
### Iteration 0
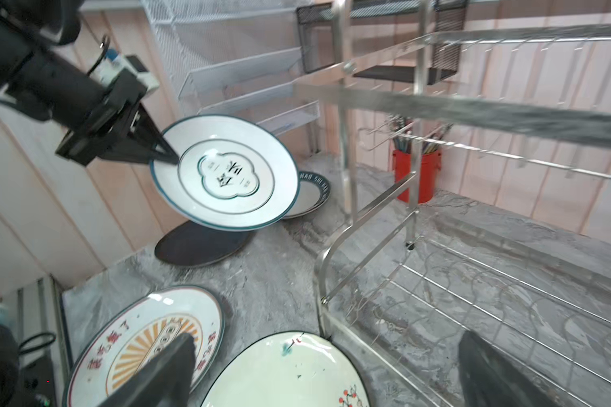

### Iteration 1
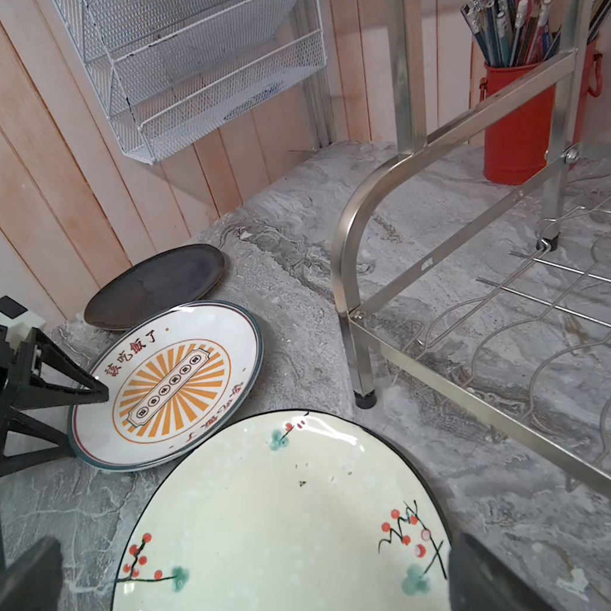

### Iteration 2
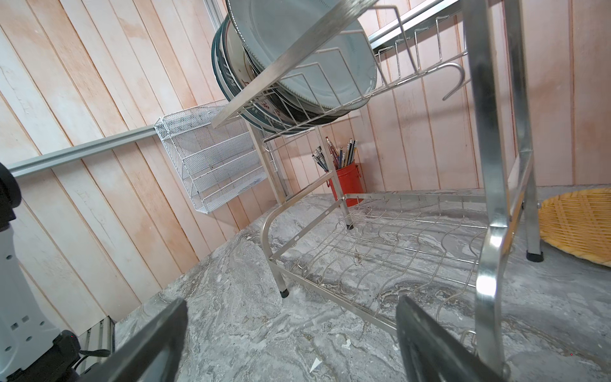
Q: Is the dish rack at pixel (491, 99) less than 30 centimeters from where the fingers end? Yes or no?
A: yes
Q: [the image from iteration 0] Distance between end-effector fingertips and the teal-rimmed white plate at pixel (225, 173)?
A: 33.6 centimeters
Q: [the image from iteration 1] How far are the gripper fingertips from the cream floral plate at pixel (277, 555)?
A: 16.4 centimeters
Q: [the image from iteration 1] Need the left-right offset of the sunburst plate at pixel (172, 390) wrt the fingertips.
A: left by 7.5 centimeters
